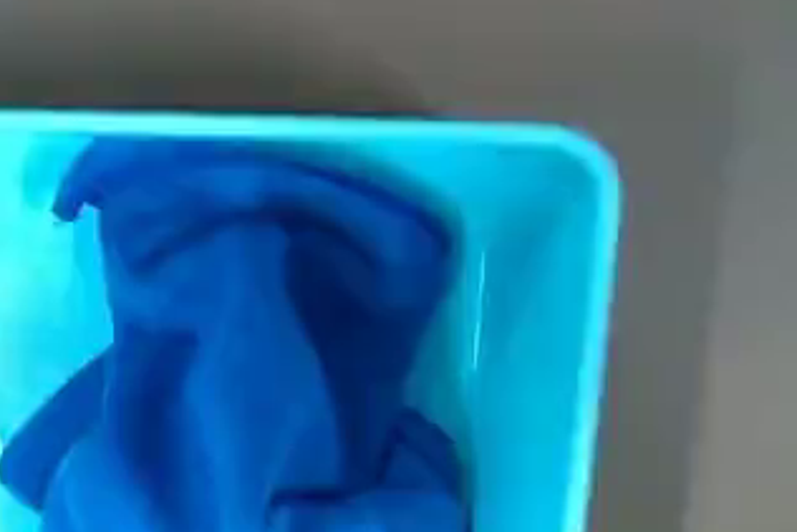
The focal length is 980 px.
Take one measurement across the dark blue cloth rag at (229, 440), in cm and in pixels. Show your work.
True size ≈ 12.8 cm
Endpoints: (48, 401), (457, 490)
Size in the image = √((457 - 48)² + (490 - 401)²) = 419 px
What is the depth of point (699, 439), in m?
0.308
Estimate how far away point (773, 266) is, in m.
0.295
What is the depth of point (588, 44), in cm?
28.6
